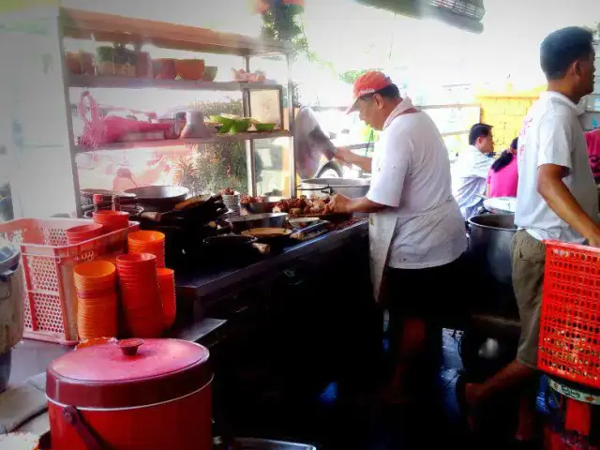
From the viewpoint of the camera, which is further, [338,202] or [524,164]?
[338,202]

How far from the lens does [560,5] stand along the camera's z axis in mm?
9016

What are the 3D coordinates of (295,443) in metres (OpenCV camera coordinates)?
(-0.01, 0.63, 1.50)

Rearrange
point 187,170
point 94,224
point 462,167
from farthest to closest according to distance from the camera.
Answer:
point 462,167
point 187,170
point 94,224

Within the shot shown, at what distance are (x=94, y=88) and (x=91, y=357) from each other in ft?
5.70

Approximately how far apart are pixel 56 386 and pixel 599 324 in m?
1.72

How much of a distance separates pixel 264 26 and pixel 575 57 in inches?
125

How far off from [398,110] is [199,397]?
2.16m

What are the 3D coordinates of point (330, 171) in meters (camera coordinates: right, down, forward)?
(0.24, -0.42, 4.06)

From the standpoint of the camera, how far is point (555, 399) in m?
2.41

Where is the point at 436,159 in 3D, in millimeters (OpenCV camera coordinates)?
(748, -357, 2848)

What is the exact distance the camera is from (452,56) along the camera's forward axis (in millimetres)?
9594

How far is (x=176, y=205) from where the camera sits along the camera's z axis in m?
2.45

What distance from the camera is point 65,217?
221 cm

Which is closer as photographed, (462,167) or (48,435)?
(48,435)

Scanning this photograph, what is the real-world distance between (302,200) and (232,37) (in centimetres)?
109

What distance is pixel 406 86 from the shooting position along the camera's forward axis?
28.7 ft

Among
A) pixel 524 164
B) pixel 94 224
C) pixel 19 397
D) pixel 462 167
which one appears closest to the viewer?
pixel 19 397

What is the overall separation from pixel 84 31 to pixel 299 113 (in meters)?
1.63

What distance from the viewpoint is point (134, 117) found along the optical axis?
8.84ft

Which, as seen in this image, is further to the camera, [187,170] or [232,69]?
[187,170]

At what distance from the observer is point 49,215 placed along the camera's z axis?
8.00 feet

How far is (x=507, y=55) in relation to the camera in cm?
962
